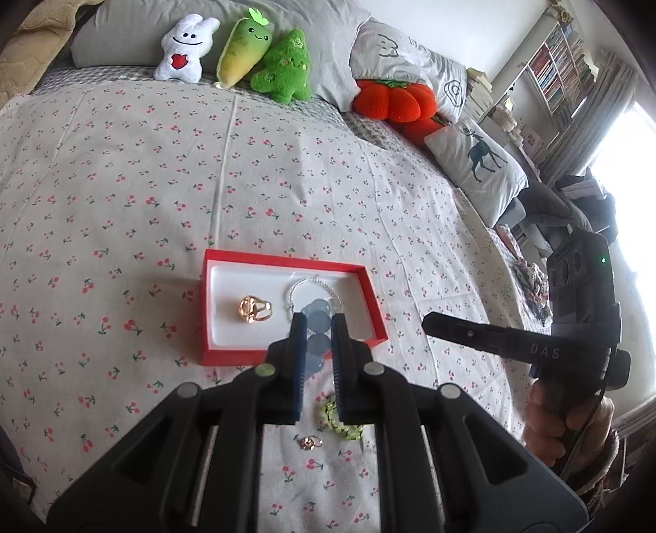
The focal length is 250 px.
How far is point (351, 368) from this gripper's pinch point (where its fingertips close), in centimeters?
5.3

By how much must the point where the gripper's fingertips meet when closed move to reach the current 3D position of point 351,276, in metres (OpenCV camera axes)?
(0.040, -0.014, 0.160)

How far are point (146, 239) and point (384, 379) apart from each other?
26.6 cm

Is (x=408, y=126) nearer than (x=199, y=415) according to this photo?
No

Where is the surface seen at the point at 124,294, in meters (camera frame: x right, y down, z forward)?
(-0.182, 0.034, 0.186)

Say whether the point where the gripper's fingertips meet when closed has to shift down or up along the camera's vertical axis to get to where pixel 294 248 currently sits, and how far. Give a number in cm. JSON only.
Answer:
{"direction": "up", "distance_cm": 4.8}

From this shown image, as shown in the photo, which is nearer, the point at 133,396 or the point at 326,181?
the point at 133,396

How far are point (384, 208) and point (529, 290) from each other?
1.794 ft

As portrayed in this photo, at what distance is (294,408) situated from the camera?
2.66 inches

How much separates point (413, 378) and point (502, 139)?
1.482 m

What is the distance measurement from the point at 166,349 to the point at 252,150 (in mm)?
313

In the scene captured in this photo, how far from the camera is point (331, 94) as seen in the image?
2.172 ft

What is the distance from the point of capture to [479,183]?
713mm

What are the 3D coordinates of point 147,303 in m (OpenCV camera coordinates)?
(-0.159, 0.042, 0.196)

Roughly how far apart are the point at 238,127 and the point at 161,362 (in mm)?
360

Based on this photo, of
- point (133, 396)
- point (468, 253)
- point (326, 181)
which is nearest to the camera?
point (133, 396)

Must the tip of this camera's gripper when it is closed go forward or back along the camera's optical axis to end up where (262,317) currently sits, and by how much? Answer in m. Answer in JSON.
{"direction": "forward", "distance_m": 0.083}

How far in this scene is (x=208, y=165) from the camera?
0.324 m

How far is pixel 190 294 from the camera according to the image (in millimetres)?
226

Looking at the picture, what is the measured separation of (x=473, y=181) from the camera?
2.360 feet

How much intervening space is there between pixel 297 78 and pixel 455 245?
0.557m

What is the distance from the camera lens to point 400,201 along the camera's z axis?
1.704 feet

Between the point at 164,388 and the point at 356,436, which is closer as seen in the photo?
the point at 164,388

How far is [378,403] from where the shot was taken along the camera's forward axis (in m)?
0.067

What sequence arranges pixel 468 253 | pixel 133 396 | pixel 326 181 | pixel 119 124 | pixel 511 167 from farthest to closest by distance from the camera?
pixel 511 167 → pixel 468 253 → pixel 326 181 → pixel 119 124 → pixel 133 396

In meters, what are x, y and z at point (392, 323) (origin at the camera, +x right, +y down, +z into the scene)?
(0.105, 0.089, 0.331)

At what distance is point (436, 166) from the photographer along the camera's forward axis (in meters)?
0.788
